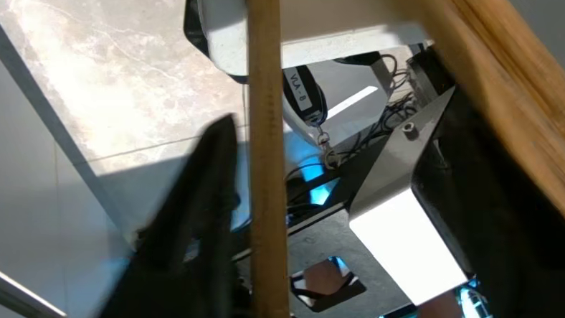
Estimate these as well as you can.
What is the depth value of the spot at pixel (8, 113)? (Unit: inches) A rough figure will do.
26 in.
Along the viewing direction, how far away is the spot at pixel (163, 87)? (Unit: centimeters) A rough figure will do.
98 cm.
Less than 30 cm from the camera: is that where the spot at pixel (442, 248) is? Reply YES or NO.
NO.
